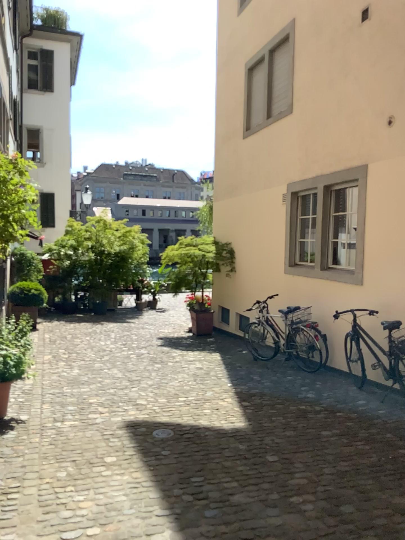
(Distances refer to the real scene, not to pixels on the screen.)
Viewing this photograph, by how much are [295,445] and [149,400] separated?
5.75ft

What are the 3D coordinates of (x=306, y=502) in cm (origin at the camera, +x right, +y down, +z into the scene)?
(63, 144, 277)

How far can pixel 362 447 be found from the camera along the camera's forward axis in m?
3.67

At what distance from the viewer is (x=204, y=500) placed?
277 centimetres

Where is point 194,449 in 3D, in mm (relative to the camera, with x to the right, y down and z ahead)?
(-74, 1434, 3551)

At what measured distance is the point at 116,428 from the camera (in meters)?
4.02

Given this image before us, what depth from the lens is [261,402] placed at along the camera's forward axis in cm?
486

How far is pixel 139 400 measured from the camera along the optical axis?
483 centimetres

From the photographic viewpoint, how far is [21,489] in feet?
9.47

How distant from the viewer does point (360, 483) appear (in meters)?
3.02

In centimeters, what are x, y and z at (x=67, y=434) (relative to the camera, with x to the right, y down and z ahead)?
(-118, 144, 388)

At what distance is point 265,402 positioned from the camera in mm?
4871

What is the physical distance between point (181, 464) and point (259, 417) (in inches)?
51.1

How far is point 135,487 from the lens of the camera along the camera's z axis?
292 centimetres
